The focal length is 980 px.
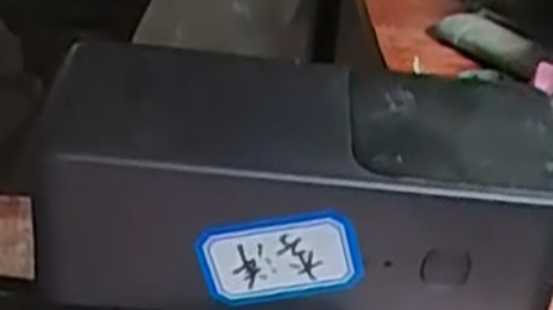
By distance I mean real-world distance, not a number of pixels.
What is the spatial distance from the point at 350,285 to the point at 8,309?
0.378ft

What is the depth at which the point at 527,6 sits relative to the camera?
609 millimetres

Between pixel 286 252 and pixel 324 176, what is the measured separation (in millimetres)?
23

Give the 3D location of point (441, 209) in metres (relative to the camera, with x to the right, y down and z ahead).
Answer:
(0.038, 0.013, 0.223)

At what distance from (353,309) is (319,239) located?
24 mm

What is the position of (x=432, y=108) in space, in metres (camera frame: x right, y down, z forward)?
(0.039, -0.012, 0.244)

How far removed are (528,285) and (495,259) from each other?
13 millimetres

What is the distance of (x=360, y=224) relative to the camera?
22.6 cm

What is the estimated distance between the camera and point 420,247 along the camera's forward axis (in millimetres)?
228

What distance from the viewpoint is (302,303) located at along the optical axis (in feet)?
0.790

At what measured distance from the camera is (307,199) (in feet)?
0.728

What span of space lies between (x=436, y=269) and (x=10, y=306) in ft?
0.445

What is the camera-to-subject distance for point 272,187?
22.1 centimetres

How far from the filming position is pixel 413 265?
231mm

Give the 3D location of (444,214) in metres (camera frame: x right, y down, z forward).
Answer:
(0.039, 0.014, 0.223)

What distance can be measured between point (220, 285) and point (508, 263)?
0.229 feet

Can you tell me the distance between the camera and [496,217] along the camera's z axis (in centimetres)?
22.4

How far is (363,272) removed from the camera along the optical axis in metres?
0.234
